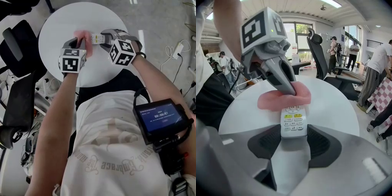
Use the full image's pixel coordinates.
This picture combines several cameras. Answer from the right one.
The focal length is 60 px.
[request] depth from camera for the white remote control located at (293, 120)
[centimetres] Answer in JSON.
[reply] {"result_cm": 10.1}
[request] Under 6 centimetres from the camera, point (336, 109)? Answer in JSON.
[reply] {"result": false}
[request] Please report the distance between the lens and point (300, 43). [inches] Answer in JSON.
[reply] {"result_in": 89.5}
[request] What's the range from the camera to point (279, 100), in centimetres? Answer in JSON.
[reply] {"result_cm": 13.1}
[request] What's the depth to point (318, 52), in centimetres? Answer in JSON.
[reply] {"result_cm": 56.1}
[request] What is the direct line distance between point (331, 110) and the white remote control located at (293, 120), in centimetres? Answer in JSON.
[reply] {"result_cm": 12.0}
